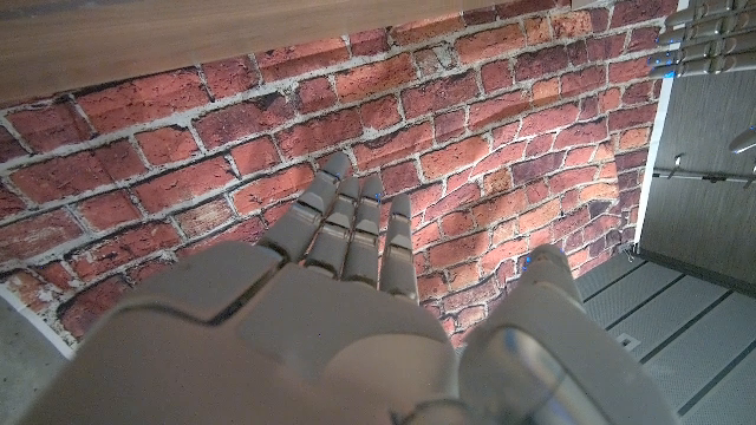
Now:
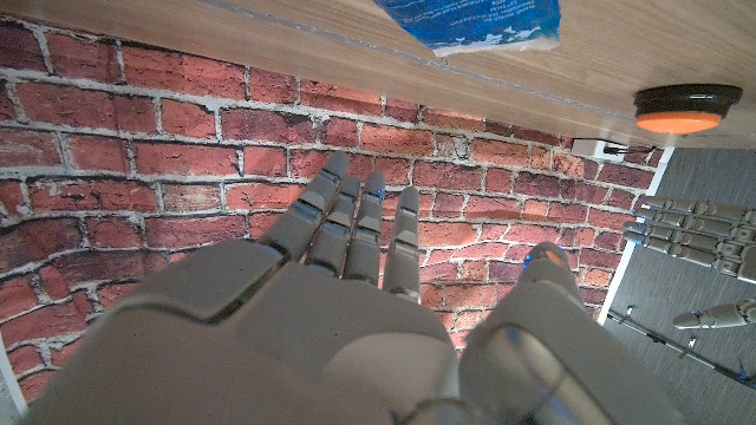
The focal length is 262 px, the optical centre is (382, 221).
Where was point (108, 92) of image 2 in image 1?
[87, 150]
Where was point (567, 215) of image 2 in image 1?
[583, 83]
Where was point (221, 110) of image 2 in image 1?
[193, 122]
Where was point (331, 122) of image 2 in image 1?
[302, 88]
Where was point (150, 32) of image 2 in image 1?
[89, 69]
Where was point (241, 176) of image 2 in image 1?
[240, 179]
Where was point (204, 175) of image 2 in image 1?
[207, 192]
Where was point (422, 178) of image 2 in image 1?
[414, 108]
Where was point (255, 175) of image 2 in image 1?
[252, 173]
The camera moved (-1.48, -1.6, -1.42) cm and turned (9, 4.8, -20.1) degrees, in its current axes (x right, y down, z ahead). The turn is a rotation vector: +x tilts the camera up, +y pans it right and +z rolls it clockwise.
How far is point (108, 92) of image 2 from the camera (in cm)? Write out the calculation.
Match in image 1: (87, 150)
Lens distortion: small, but non-square pixels can throw off triangulation
Estimated depth ≈ 46.1 cm
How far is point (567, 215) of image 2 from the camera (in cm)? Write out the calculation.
Match in image 1: (583, 83)
Lens distortion: small, but non-square pixels can throw off triangulation
Estimated depth ≈ 83.0 cm
